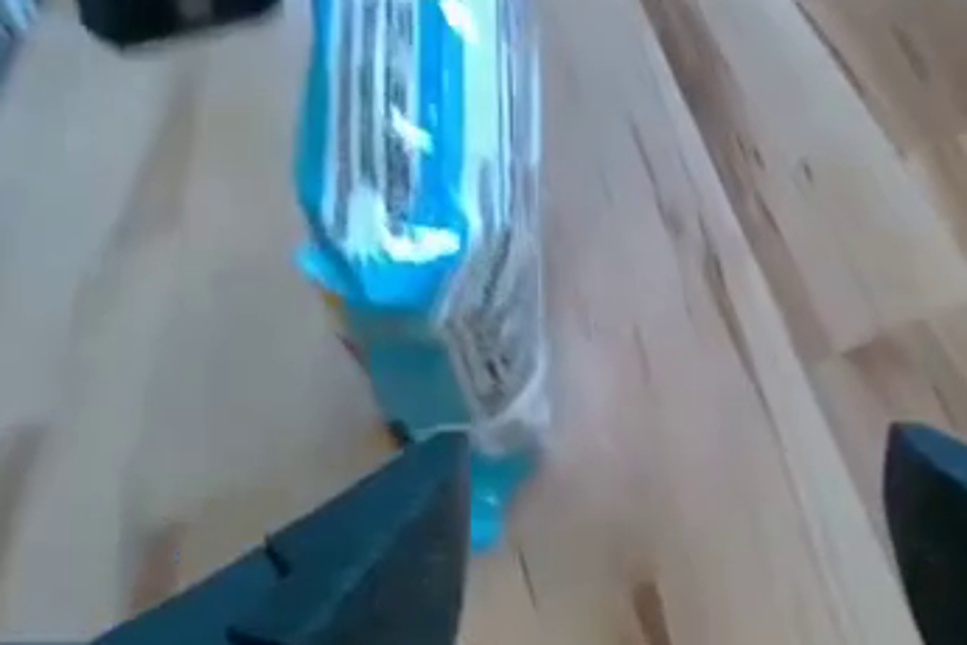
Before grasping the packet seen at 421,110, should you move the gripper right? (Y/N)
N
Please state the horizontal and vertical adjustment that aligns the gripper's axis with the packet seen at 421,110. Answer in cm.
left by 3.9 cm, up by 3.4 cm
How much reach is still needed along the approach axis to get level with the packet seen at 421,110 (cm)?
5.1 cm
